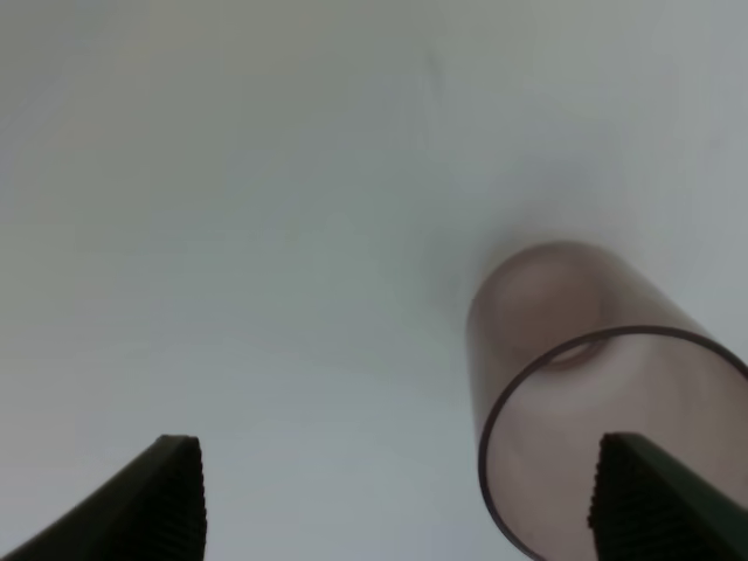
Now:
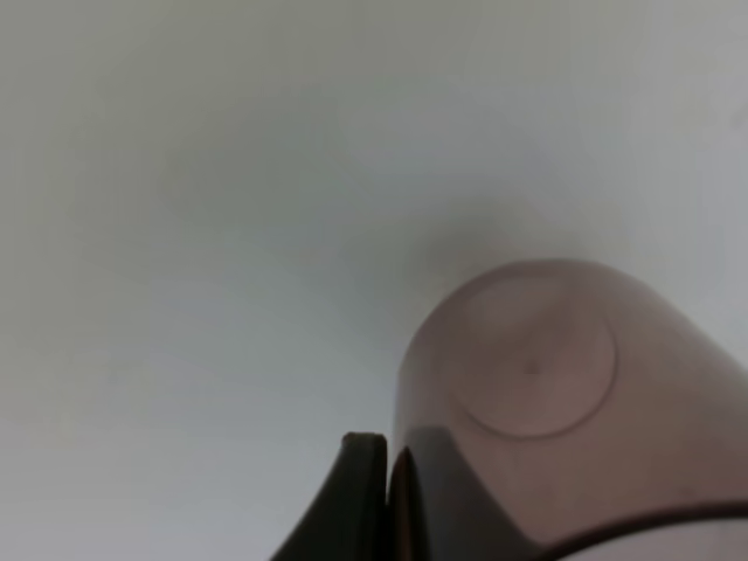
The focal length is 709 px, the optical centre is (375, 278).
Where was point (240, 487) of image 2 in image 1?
[341, 422]
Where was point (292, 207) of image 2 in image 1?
[376, 219]
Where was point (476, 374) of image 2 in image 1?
[509, 333]
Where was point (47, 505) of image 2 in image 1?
[206, 436]
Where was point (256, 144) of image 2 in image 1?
[351, 177]
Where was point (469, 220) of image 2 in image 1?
[500, 224]
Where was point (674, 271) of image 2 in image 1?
[653, 256]
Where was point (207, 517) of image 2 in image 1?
[318, 444]
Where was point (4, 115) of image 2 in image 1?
[186, 165]
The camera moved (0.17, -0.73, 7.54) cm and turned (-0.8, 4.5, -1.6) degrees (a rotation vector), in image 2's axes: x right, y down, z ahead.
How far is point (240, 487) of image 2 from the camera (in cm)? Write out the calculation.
In image 1: (341, 422)
Lens distortion: small
With the camera's turn undone = (341, 422) rotated by (0.8, -4.5, 1.6) degrees = (281, 411)
Shift in y = 411 − 487 = -76 px
Pixels from centre = 411 − 278 = 133 px
Depth = (focal length × move down − pixels from centre × move ahead) ÷ shift = (709 × (-0.73) − 133 × 7.54) ÷ (-76) = (-517.57 − 1002.82) ÷ (-76) = -1520.39 ÷ (-76) = 20.0 cm
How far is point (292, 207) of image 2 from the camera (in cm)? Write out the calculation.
In image 1: (376, 219)
Lens distortion: small
With the camera's turn undone = (376, 219) rotated by (0.8, -4.5, 1.6) degrees = (322, 208)
Shift in x = 322 − 292 = 30 px
Pixels from centre = 322 − 375 = -53 px
Depth = (focal length × move right − pixels from centre × move ahead) ÷ shift = (709 × 0.17 − (-53) × 7.54) ÷ 30 = (120.53 − (-399.62)) ÷ 30 = 520.15 ÷ 30 = 17.3 cm
